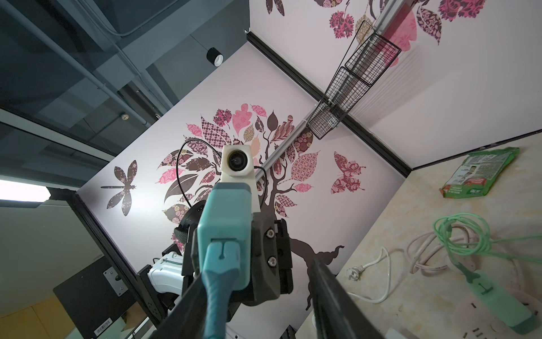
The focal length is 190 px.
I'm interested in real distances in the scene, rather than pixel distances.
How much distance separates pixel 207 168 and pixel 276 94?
454mm

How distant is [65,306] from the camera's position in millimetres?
675

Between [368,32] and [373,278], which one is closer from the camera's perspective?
[373,278]

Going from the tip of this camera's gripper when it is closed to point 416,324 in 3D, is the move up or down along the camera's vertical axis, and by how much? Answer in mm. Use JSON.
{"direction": "down", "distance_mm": 221}

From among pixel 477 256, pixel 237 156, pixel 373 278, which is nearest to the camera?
pixel 237 156

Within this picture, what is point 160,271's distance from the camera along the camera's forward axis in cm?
37.9

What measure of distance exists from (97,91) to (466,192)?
285.9 centimetres

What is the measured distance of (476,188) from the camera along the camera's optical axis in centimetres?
43.3

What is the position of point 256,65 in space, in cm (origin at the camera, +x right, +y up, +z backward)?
(-3.5, 44.5, -94.2)

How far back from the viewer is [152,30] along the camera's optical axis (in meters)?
2.09

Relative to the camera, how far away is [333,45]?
67.9 centimetres

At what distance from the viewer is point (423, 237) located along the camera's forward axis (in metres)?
0.46

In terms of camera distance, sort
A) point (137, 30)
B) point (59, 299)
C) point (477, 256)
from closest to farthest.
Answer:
point (477, 256) → point (59, 299) → point (137, 30)

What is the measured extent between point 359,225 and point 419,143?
361 millimetres

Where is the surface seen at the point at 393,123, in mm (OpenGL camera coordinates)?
(497, 135, -722)

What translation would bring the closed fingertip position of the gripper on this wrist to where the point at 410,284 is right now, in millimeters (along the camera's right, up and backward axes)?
(314, -195, -307)

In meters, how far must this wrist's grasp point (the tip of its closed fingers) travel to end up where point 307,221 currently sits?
0.72

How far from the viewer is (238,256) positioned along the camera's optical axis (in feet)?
0.28

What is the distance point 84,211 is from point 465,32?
1.29m

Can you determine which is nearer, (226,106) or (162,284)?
(162,284)

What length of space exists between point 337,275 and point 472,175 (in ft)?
1.52

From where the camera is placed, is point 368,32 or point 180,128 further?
point 180,128

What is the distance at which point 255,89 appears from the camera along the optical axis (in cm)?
91.0

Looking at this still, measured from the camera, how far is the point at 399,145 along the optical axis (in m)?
0.76

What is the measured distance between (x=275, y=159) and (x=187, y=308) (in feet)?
2.44

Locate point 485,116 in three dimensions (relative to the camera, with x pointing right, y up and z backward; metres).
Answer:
(0.583, 0.108, -0.498)

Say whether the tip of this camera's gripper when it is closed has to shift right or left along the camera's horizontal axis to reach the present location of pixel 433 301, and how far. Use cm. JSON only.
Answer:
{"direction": "right", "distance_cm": 30.8}
